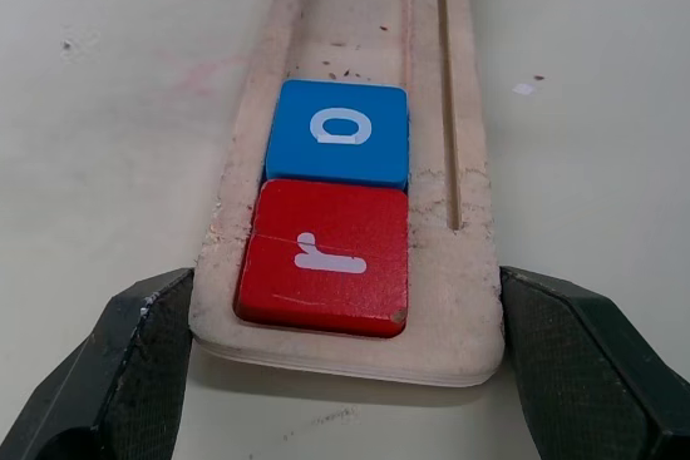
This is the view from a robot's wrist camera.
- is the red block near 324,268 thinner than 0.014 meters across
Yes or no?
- No.
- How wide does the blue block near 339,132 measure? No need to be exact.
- About 0.03 meters across.
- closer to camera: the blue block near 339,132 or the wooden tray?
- Closer: the blue block
